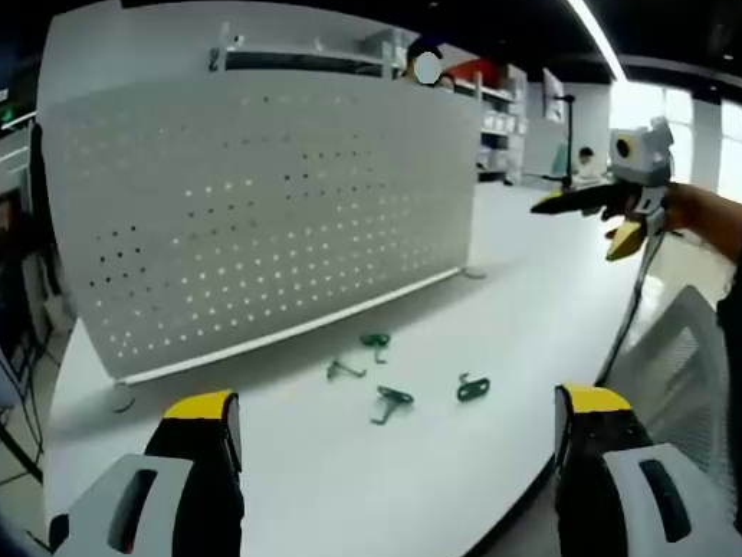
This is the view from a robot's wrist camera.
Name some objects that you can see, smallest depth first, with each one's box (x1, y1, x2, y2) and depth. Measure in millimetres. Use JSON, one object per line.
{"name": "white pegboard", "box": [39, 71, 479, 379], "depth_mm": 313}
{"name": "dark green hook", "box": [457, 373, 490, 402], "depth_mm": 315}
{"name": "dark green hook", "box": [371, 386, 414, 426], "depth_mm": 317}
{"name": "dark green hook", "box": [359, 332, 391, 364], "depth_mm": 415}

